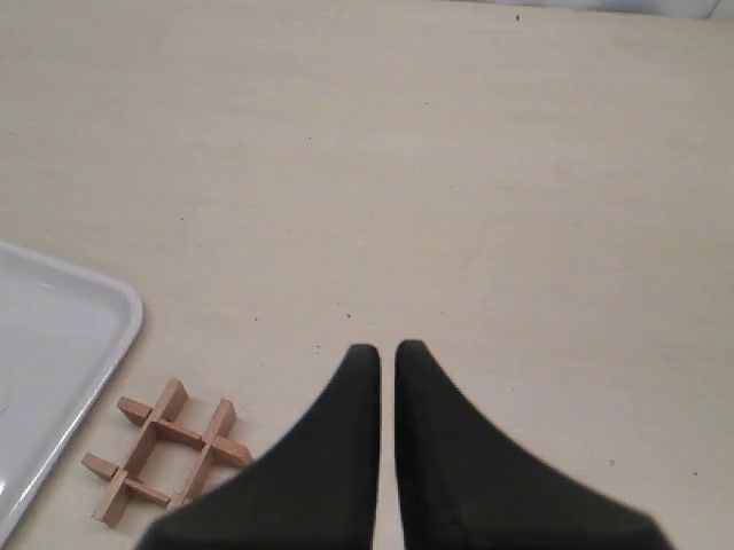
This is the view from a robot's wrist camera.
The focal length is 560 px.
What's the distance to the spot at (x=487, y=426) from the camera position? (Unit: cm) Round it. Write numbers in words. Answer: Eight centimetres
Which one is more distant from the lens: the puzzle near (x=168, y=450) or the spot at (x=482, y=214)? Answer: The spot at (x=482, y=214)
The spot at (x=490, y=234) — depth? (Unit: cm) Round it. Write numbers in words. Answer: Forty-one centimetres
What's the straight distance from the spot at (x=487, y=426) over to the puzzle near (x=168, y=450)? (Unit: cm) Round it. Write numbers in words. Answer: Twenty-eight centimetres
Could you tell me how far apart the spot at (x=376, y=55) and the spot at (x=707, y=67) really are? (Unit: cm) Round it. Write numbers in words. Answer: Thirty-two centimetres
